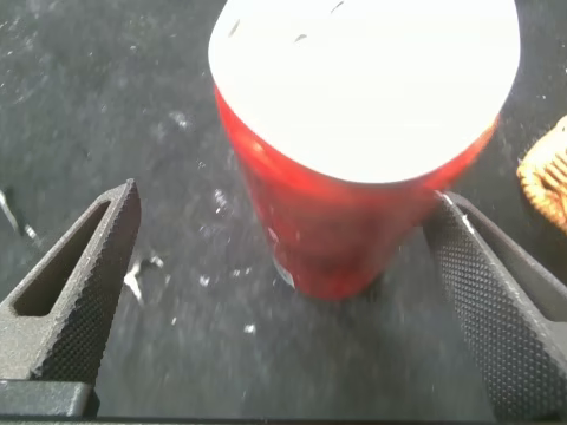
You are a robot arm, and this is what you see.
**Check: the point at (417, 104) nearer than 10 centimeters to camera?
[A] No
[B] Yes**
[B]

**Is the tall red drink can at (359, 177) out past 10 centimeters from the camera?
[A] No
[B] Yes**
[A]

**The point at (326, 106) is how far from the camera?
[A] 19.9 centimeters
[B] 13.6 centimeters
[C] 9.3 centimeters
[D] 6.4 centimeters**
[D]

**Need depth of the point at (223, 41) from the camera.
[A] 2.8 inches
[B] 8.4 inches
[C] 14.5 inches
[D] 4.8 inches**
[A]

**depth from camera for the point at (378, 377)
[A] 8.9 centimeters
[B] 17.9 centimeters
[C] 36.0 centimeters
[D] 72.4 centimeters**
[B]

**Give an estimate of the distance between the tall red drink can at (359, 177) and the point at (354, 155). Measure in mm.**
4 millimeters.

